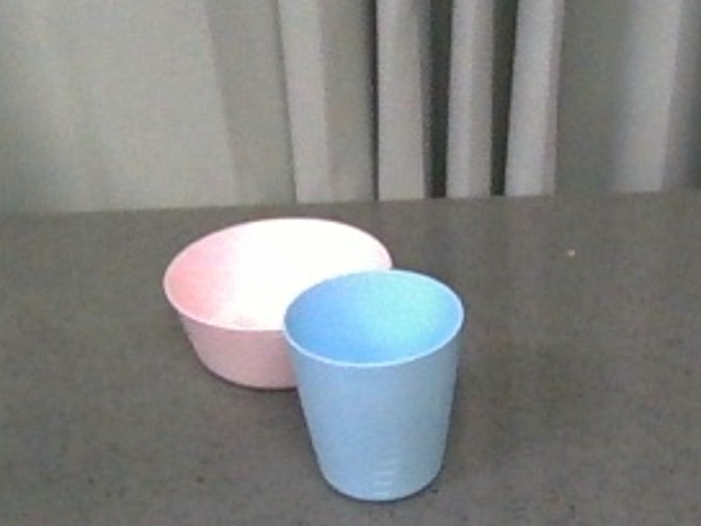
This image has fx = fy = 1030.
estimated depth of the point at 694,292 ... 0.59 meters.
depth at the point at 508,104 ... 0.69 meters.
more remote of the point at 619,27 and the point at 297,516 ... The point at 619,27.
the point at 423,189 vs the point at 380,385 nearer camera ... The point at 380,385.
